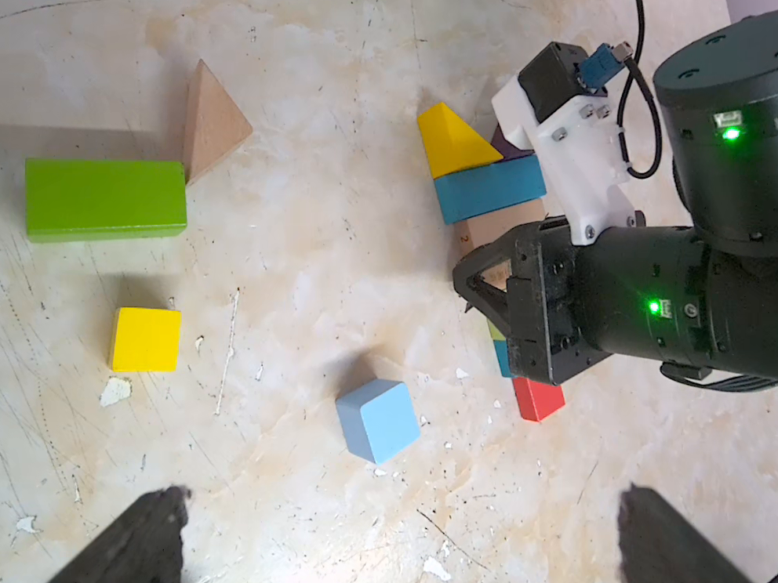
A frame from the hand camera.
TCP to the green bar at (85, 199) along tool axis (centimeters)	13.5
required lateral move for the green bar at (85, 199)	left
sideways offset of the yellow cube at (147, 330) from fingertips (centimeters; use signs: + is right)	-10.4
fingertip plane to the light blue cube at (378, 418) (centimeters)	13.7
